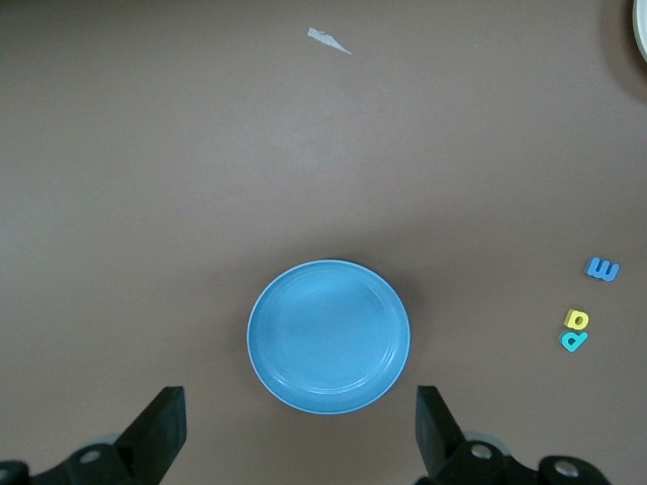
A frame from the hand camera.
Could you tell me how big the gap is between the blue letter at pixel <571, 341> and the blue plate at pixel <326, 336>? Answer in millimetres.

203

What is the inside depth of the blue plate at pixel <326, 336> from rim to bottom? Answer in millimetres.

20

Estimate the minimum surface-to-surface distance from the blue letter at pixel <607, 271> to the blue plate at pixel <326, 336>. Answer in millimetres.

234

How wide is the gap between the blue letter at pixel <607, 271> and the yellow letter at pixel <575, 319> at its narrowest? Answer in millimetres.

45

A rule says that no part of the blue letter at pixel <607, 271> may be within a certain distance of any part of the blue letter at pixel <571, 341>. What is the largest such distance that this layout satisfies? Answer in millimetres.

70

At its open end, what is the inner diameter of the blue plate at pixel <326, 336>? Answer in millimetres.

186

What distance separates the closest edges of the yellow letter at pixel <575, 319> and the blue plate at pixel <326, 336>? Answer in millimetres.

208

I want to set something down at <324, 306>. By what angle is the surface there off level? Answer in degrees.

0

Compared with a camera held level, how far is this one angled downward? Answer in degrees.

82

